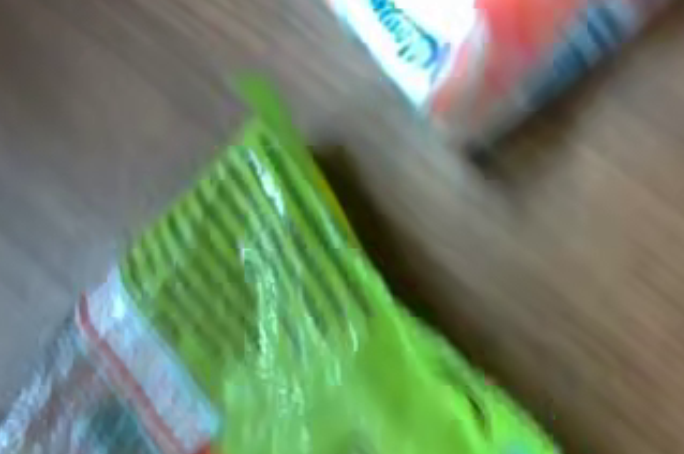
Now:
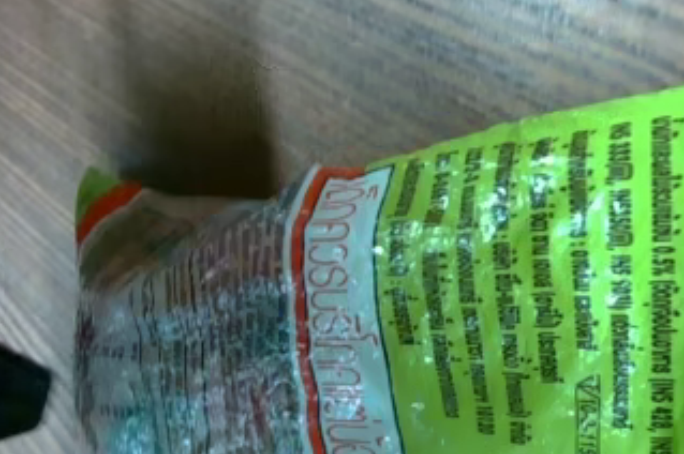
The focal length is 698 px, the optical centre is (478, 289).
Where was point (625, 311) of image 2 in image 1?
out of view
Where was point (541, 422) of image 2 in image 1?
out of view
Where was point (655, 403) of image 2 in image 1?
out of view
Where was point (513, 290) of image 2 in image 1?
out of view
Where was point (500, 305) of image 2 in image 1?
out of view
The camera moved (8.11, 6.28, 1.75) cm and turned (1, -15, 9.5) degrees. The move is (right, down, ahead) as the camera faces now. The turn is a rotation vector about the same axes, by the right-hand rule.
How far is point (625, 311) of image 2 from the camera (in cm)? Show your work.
Match in image 1: out of view, so can't triangulate
Depth ≈ 7.9 cm
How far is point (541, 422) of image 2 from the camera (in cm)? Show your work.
Match in image 1: out of view, so can't triangulate
Depth ≈ 8.6 cm
